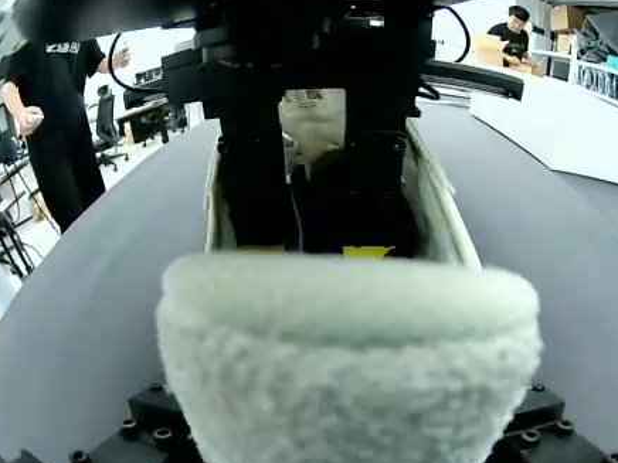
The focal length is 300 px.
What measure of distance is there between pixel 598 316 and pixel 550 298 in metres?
0.046

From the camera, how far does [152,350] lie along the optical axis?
5.87 inches

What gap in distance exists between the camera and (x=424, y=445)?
36mm

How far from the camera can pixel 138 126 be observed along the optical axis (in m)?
3.777

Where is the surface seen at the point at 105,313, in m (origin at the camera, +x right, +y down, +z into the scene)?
(-0.151, 0.054, 0.175)

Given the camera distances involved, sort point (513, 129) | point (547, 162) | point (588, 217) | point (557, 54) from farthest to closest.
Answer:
point (557, 54), point (513, 129), point (547, 162), point (588, 217)

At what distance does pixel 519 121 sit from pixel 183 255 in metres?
0.568

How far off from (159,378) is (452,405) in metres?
0.152

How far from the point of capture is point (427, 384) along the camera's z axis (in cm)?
3.7

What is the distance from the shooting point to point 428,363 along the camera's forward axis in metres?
0.039

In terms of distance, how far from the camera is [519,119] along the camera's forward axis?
1.379 ft

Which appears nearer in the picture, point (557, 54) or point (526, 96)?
point (526, 96)

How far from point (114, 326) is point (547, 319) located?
0.288 meters

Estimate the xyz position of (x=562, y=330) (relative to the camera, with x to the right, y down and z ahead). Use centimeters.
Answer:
(15.7, 5.9, 12.8)

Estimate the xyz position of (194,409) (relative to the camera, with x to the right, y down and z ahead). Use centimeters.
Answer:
(-2.2, 3.1, 4.4)

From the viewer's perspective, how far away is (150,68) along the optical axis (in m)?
3.612

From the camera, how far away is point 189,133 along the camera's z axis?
58.3cm

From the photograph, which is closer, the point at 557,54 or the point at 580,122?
the point at 580,122

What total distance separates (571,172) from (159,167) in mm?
656

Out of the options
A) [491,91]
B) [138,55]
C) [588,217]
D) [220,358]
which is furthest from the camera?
[138,55]

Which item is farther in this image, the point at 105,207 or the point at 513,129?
the point at 513,129

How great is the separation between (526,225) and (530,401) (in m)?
0.230

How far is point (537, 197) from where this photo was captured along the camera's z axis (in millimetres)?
272
